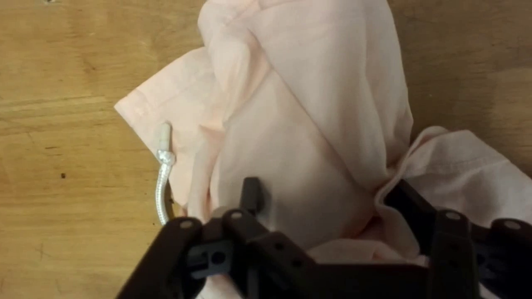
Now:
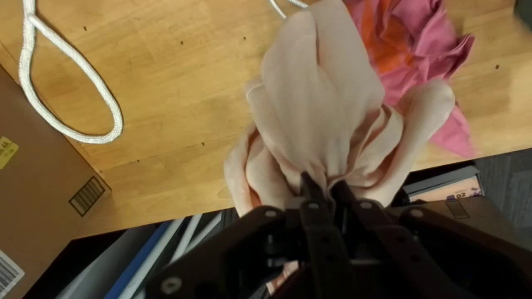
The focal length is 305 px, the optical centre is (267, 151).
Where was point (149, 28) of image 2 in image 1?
[15, 140]
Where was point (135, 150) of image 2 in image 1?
out of view
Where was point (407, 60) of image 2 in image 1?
out of view
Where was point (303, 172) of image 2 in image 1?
moved
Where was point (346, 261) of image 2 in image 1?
on the gripper
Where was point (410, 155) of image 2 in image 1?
moved
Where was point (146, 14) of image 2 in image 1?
[15, 118]
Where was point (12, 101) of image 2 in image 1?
out of view
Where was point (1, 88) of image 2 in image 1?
out of view
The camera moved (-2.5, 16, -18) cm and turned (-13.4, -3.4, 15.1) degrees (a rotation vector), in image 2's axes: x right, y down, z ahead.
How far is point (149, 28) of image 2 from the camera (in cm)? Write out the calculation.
In image 1: (15, 140)
Lens distortion: small
Corrected for the turn = (15, 140) rotated by (13.4, 3.4, -15.1) degrees = (38, 132)
Disparity in x = 38 - 149 = -111 px
Pixels from centre = 38 - 267 = -229 px
Depth = (focal length * move right - pixels from centre * move ahead) / disparity = (305 * (-2.5) - (-229) * (-18)) / (-111) = (-762.5 - 4122) / (-111) = -4884.5 / (-111) = 44.0 cm
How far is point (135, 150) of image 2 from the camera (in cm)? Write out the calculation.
In image 1: out of view, so can't triangulate
Depth ≈ 55.2 cm
